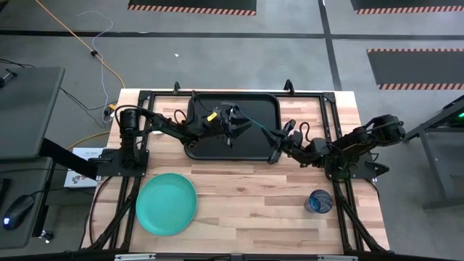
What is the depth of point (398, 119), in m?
0.678
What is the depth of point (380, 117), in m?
0.700
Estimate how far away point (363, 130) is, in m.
0.701
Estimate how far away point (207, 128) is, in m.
0.859
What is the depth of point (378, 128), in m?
0.715
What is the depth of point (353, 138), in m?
0.721
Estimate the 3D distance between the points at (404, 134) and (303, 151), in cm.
29.2
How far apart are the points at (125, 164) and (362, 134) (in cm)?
86.4
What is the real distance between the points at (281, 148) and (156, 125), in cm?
42.9
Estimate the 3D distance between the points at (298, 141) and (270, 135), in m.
0.102
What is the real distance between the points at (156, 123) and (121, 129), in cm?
10.2
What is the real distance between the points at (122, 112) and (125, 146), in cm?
17.0
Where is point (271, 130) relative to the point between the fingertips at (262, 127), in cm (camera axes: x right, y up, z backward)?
3.3, -1.0, 0.4
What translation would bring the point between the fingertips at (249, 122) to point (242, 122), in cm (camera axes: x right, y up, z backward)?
-2.5, 0.3, -2.5
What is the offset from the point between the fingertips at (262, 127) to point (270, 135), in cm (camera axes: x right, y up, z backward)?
2.6, -2.8, 1.2
